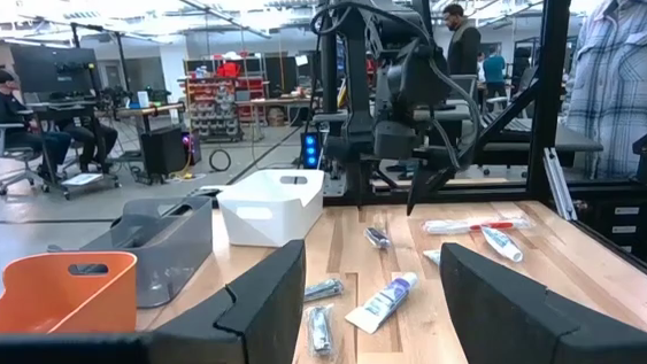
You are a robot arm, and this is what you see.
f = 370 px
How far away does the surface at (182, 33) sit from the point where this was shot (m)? 4.260
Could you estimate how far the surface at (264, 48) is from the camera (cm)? 431.1
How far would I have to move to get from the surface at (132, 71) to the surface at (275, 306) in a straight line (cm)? 489.4
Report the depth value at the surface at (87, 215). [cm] 266.9
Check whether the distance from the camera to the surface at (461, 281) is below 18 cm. yep
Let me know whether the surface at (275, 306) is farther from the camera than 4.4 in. nope
